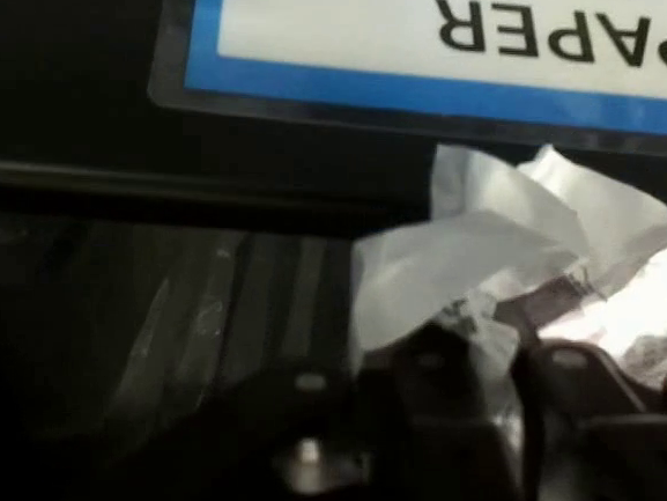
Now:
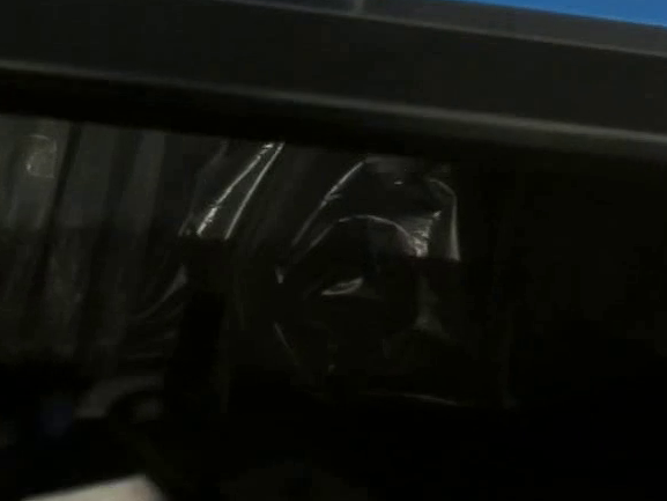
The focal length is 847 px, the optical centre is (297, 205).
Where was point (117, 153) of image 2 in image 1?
[274, 311]
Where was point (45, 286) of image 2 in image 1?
hidden
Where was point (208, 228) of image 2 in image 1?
hidden
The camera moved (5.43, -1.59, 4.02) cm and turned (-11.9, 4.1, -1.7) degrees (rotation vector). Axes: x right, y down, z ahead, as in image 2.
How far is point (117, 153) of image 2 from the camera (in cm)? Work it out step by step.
In image 1: (274, 311)
Lens distortion: small
With the camera's turn undone = (274, 311) rotated by (11.9, -4.1, 1.7) degrees = (213, 133)
Parallax in x = 213 - 117 = 96 px
Pixels from centre = 213 - 297 = -84 px
Depth = (focal length * move right - pixels from centre * move ahead) / parallax = (847 * 5.43 - (-84) * 4.02) / 96 = (4599.21 - (-337.68)) / 96 = 4936.89 / 96 = 51.4 cm
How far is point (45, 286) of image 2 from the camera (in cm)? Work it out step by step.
In image 1: hidden, so can't triangulate
Depth ≈ 49.7 cm
